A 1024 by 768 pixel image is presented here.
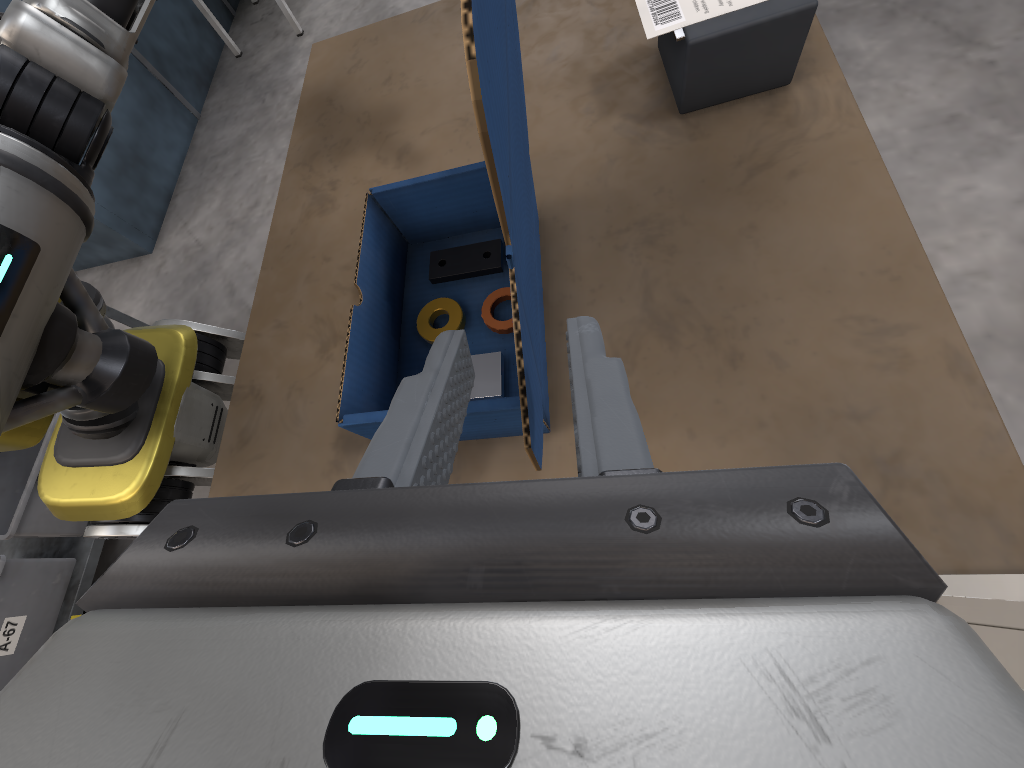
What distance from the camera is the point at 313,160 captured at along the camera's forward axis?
59.5 cm

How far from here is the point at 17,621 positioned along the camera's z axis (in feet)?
3.732

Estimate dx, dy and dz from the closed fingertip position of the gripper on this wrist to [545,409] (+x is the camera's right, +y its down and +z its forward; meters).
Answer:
(0.023, 0.033, 0.176)

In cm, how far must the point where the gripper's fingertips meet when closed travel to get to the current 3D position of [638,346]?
25.4

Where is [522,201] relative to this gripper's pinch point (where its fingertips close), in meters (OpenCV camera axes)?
(0.004, -0.091, 0.089)

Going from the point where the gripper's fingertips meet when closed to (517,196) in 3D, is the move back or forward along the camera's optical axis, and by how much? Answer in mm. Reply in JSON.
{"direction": "forward", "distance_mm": 56}

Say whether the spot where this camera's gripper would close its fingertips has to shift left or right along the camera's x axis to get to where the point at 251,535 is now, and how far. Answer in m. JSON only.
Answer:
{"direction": "left", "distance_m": 0.043}

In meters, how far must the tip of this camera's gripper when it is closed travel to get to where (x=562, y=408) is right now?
0.232

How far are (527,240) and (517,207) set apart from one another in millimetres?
59

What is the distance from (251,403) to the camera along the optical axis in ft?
1.541

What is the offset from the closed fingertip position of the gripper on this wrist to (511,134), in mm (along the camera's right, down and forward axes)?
(-3, -104, 47)

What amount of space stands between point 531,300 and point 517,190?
0.067 metres

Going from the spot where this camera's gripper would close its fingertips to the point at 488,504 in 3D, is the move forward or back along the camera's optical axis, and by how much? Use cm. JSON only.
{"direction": "back", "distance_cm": 8.8}

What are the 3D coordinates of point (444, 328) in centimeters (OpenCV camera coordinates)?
(-6.7, -5.5, 42.2)

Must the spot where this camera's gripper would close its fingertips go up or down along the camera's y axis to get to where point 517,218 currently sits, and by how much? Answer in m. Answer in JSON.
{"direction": "up", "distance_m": 0.065}

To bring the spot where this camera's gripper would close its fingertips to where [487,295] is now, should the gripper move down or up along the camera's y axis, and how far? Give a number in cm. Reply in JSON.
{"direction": "up", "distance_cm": 7.8}

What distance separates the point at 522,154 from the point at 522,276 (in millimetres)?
119

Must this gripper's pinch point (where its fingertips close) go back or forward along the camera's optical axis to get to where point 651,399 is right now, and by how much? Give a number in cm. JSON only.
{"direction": "forward", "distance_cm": 20.8}

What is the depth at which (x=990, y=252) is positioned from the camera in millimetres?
1075

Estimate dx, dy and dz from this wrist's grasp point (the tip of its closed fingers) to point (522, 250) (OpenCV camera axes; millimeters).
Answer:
(3, -55, 63)
